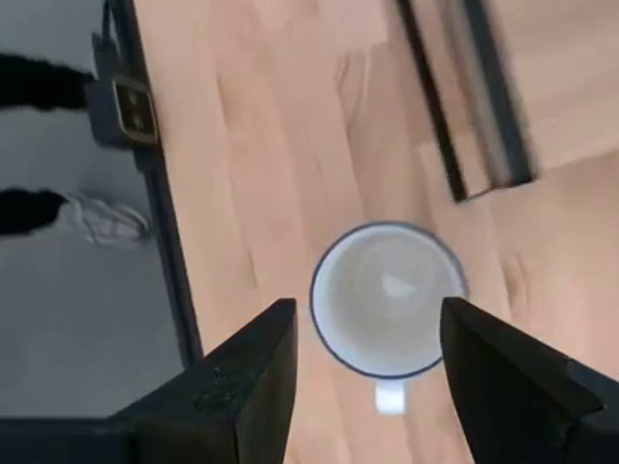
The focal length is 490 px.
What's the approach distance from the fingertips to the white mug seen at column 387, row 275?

14.1 cm

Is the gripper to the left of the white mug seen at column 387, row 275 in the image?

yep

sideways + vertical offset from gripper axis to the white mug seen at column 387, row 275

right by 2.1 cm, down by 5.8 cm

